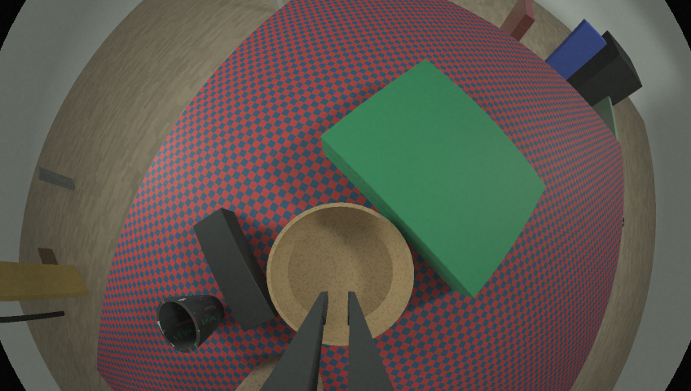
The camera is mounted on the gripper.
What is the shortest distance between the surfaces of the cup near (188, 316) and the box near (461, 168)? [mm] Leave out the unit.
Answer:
200
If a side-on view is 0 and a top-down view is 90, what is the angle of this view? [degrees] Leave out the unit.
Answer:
79
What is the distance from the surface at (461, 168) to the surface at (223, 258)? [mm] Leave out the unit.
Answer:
254
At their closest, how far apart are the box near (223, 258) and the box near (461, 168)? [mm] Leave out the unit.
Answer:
123
